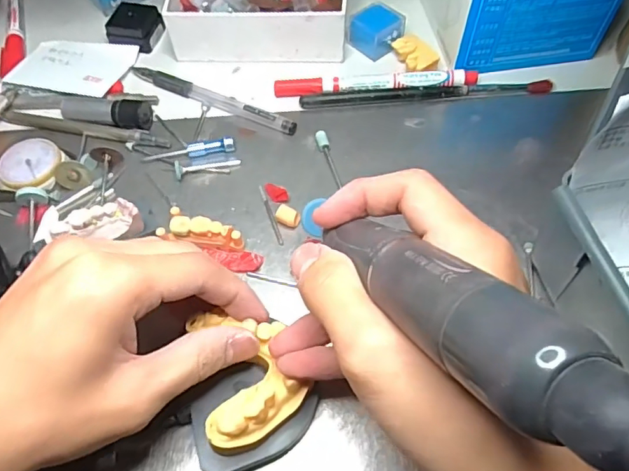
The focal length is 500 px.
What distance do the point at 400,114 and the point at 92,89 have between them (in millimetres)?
213

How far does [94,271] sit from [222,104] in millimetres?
205

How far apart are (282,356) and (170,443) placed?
0.073 meters

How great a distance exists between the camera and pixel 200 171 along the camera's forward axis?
31.3cm

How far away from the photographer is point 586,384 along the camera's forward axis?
92 mm

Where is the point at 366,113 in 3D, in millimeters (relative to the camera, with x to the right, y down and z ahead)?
(34, -81, 336)

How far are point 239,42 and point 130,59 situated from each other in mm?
87

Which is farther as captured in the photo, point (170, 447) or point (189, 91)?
point (189, 91)

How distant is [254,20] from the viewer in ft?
1.117

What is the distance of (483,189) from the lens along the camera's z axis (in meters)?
0.304

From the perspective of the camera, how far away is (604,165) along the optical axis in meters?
0.225

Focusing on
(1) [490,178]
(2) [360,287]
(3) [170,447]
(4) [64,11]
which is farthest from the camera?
(4) [64,11]

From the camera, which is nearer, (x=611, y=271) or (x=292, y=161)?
(x=611, y=271)

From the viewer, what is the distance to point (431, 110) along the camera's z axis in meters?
0.337

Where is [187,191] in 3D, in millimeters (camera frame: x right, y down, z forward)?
(-78, -27, 308)

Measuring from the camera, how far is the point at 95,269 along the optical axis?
16.8cm

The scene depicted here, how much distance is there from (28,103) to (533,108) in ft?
1.131

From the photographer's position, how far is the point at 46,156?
312 mm

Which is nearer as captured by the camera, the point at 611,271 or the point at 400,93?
the point at 611,271

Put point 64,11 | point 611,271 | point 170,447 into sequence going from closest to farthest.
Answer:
point 611,271 → point 170,447 → point 64,11

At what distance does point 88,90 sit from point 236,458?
26.8 cm

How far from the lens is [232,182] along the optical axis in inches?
12.21

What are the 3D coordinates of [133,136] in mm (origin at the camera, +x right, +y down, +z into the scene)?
(-117, -64, 323)
